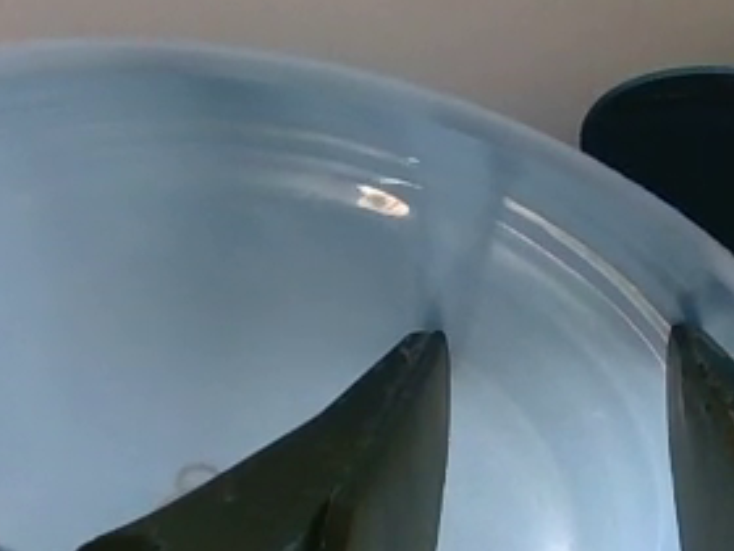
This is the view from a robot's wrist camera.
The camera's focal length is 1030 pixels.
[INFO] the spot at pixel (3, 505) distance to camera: 19 cm
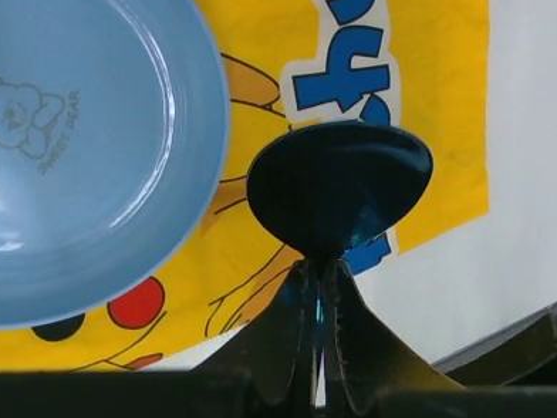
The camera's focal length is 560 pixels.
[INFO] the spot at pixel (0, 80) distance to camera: 26 cm
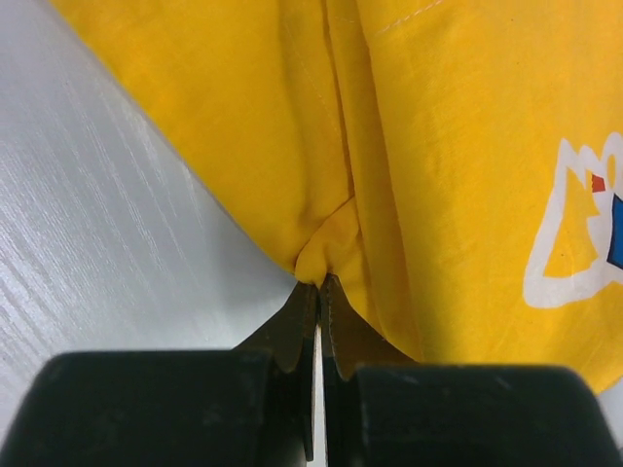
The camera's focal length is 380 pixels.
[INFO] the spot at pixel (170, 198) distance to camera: 12 cm
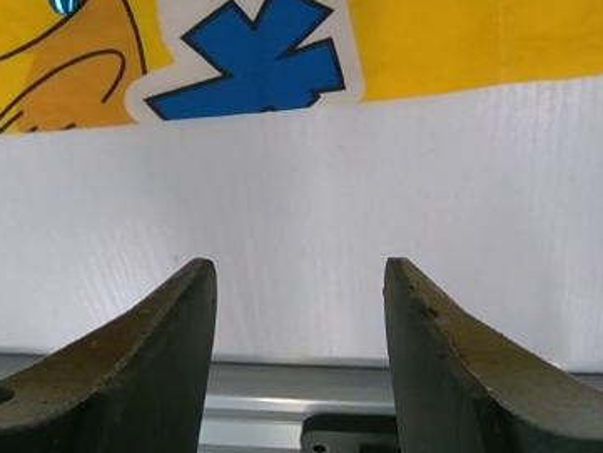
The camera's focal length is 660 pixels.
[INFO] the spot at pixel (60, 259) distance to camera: 30 cm
